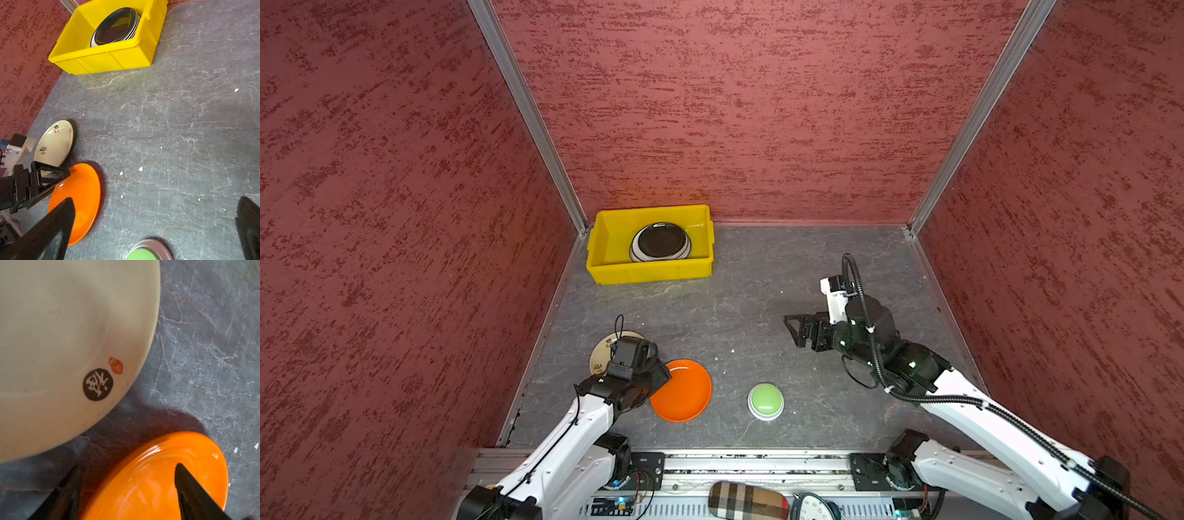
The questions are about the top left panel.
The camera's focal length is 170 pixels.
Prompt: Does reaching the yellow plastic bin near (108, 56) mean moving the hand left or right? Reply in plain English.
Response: In the photo, the yellow plastic bin near (108, 56) is found to the left of the gripper.

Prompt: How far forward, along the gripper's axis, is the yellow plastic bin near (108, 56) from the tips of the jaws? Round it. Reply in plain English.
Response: Along the gripper's pointing direction, the yellow plastic bin near (108, 56) lies ahead of the fingertips by 16 inches.

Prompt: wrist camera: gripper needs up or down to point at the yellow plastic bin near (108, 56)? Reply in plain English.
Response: In the wrist camera frame, the gripper points at the yellow plastic bin near (108, 56) by going up.

